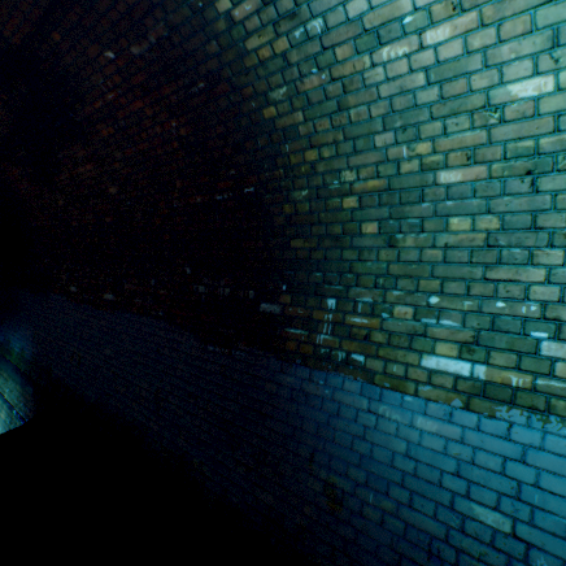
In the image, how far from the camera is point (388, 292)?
9.13 feet

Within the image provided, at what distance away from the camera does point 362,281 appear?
2.94m

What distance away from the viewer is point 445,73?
7.57ft

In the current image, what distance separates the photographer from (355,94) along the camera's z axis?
2.71 meters

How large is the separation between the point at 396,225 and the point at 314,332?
1.02 meters

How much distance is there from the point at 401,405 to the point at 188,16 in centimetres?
312

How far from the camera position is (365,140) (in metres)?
2.79

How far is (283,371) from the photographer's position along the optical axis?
3353 millimetres

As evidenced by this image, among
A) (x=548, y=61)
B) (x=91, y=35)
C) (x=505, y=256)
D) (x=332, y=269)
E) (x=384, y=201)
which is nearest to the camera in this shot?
(x=548, y=61)

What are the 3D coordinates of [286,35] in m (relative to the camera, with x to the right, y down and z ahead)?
(0.02, -1.61, 2.80)

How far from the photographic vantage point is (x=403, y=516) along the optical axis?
2443 mm

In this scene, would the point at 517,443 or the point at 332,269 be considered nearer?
the point at 517,443

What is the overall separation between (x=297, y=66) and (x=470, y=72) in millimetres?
1155

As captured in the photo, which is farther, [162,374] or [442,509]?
[162,374]

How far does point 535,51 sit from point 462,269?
3.65ft

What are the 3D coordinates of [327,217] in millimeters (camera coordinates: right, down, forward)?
(339, -483, 3163)

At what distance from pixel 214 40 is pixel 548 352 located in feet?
9.93

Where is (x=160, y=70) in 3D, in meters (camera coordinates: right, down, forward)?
(-1.07, -1.84, 3.72)

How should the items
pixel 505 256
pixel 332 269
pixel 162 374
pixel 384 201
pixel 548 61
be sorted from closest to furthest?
pixel 548 61 < pixel 505 256 < pixel 384 201 < pixel 332 269 < pixel 162 374

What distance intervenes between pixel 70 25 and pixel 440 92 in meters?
3.35

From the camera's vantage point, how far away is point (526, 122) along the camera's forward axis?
2.13 meters

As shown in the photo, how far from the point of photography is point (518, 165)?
220cm
